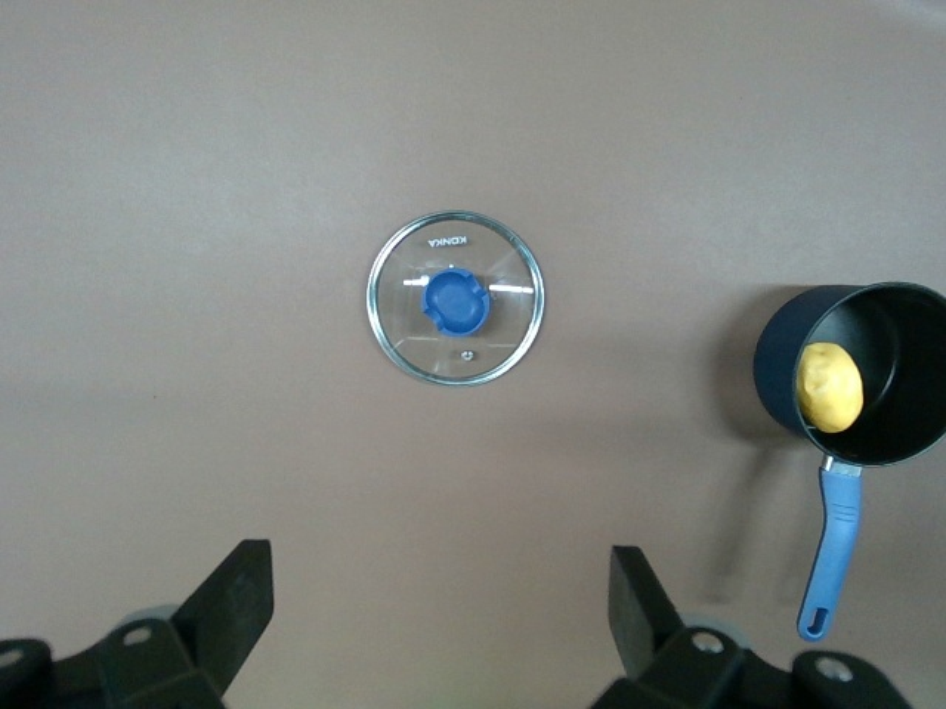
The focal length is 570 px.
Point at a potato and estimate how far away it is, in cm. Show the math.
Position in the image: (828, 387)
Endpoints: (829, 343), (829, 432)
Size in the image = 432 − 343 = 89 px
Actual size ≈ 8.5 cm
Depth = focal length × actual size / size in the image = 570 × 8.5 / 89 = 54.4 cm
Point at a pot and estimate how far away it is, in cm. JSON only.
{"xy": [905, 370], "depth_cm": 57.5}
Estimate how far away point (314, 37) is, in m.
0.526
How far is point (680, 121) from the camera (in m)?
0.550
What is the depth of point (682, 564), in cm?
62.8
